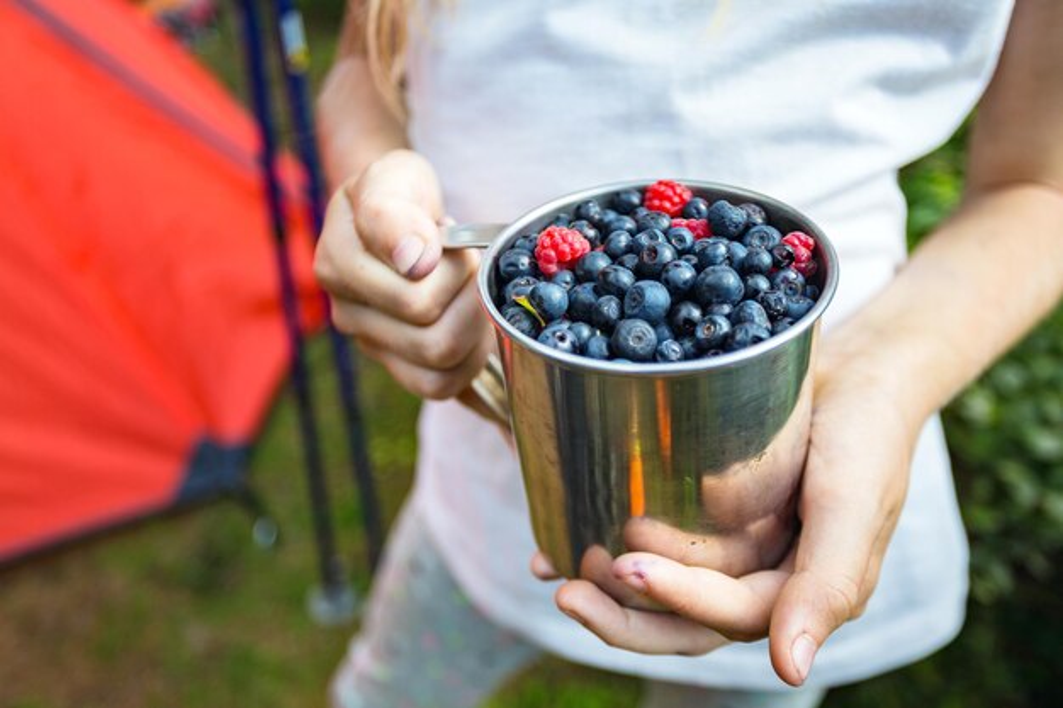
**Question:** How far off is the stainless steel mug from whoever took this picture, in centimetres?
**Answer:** 38.5 centimetres

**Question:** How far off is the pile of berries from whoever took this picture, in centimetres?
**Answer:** 40.1 centimetres

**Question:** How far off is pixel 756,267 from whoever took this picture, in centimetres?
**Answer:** 39.7 centimetres

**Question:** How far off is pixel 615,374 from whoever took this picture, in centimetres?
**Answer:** 37.3 centimetres

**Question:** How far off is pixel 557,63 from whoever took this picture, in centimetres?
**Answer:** 51.1 centimetres

